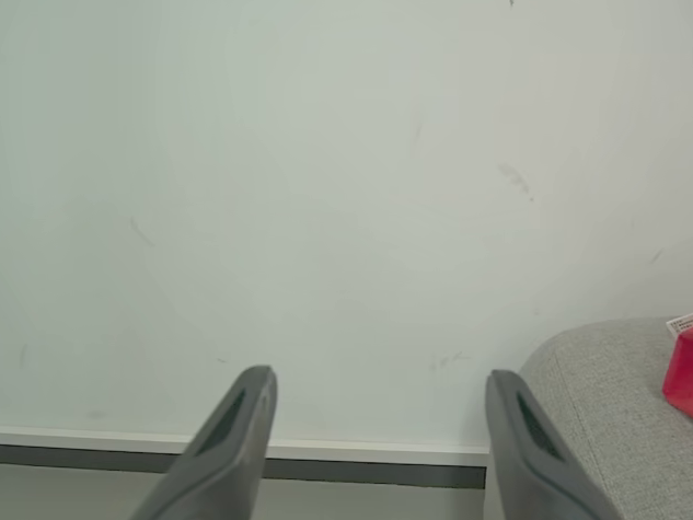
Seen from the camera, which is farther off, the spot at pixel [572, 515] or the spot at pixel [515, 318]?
the spot at pixel [515, 318]
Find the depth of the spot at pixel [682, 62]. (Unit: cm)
roughly 50.5 cm
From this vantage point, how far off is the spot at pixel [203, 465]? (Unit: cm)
roughly 7.8 cm
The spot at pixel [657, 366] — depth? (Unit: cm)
roughly 36.7 cm
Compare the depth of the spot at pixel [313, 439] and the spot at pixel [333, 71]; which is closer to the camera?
the spot at pixel [333, 71]
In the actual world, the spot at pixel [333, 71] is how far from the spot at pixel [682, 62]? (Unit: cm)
roughly 33.2 cm
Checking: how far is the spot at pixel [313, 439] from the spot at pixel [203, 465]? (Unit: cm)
roughly 67.8 cm
